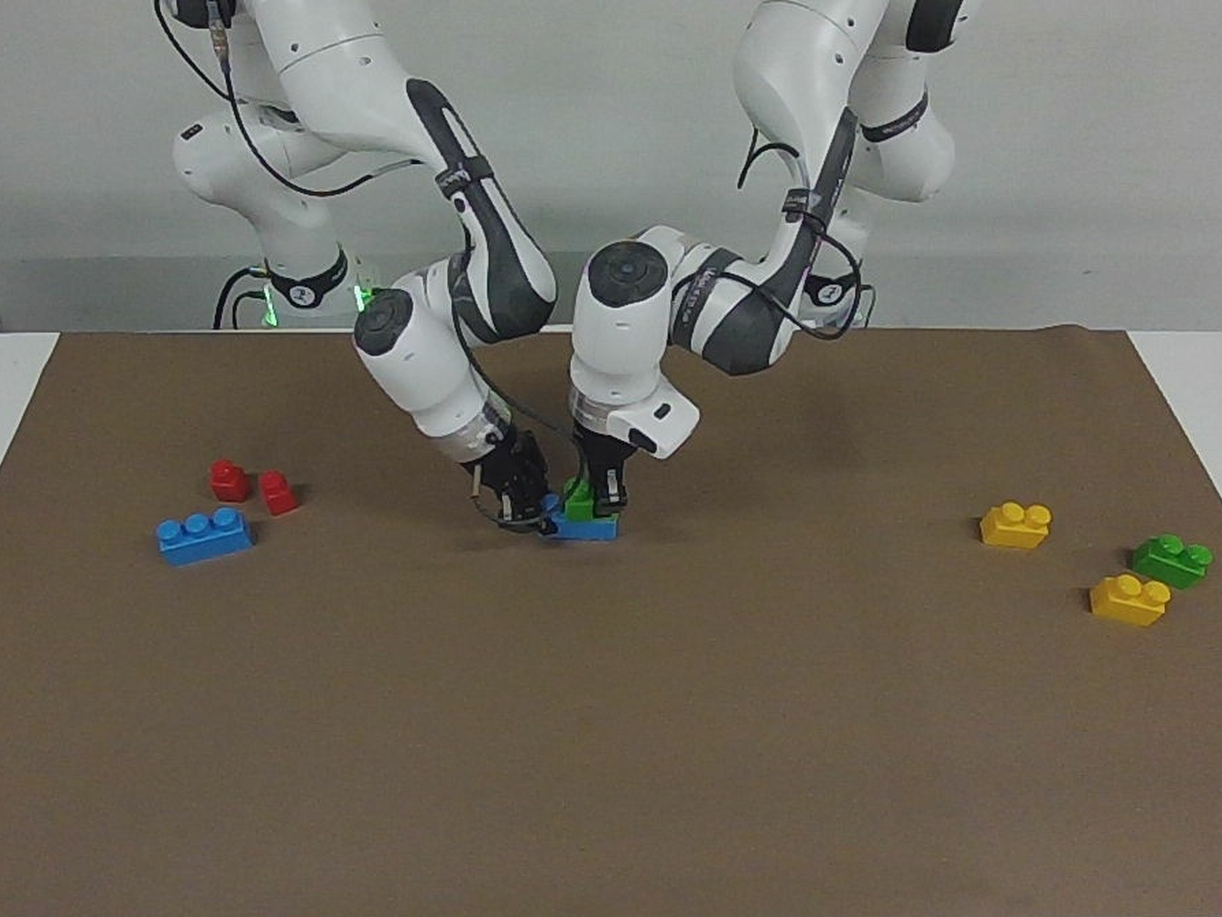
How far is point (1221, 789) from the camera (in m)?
0.872
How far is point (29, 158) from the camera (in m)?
1.656
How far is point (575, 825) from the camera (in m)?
0.839
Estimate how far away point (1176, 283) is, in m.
2.060
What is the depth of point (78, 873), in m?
0.804
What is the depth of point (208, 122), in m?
1.059
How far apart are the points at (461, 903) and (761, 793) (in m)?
0.316
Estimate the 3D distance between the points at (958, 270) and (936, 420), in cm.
105.6
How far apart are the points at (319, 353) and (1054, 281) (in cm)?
177.7
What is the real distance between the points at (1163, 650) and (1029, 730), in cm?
21.2
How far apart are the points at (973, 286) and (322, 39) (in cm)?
176.5
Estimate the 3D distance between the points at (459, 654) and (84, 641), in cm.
42.1
